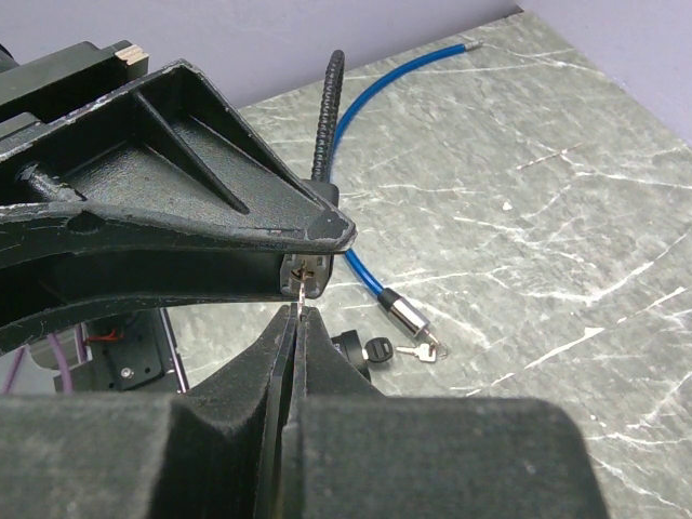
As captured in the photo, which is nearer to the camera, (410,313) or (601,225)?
(410,313)

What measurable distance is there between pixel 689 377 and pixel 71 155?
581 mm

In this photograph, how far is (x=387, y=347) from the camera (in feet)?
1.62

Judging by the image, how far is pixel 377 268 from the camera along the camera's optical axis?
0.56m

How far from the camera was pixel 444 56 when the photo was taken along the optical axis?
746 millimetres

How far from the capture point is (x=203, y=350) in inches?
20.13

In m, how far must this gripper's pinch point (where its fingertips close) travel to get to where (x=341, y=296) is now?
0.39

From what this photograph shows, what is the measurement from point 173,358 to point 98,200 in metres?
0.41

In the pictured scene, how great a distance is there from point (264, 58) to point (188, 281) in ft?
2.00

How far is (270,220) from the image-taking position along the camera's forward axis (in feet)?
0.48

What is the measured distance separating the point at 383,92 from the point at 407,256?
0.940 feet

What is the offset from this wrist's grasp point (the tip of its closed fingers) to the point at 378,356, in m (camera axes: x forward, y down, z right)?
(0.339, 0.082, 0.048)

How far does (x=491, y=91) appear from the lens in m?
0.71

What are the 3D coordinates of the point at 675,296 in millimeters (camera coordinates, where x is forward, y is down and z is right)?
(540, 41, 364)

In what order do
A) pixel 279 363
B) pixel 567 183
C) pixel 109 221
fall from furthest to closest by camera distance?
pixel 567 183
pixel 109 221
pixel 279 363

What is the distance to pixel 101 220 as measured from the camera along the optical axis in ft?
0.39

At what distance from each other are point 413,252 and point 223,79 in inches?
15.16

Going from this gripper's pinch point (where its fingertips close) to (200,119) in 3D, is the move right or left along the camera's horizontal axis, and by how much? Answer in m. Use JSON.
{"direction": "left", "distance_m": 0.035}

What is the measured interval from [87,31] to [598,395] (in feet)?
2.30

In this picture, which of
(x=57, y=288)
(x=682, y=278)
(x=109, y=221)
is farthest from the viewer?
(x=682, y=278)

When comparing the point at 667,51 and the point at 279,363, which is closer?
the point at 279,363

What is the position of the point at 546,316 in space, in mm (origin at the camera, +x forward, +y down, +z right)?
(529, 62, 219)

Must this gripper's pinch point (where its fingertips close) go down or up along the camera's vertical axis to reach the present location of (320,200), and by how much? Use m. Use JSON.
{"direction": "up", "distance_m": 0.038}

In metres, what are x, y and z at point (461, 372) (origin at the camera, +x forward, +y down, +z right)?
(0.498, 0.118, 0.119)

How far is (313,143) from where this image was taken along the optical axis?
0.66 meters

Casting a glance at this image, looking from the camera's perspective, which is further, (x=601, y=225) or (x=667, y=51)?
(x=667, y=51)

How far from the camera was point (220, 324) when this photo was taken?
0.53m
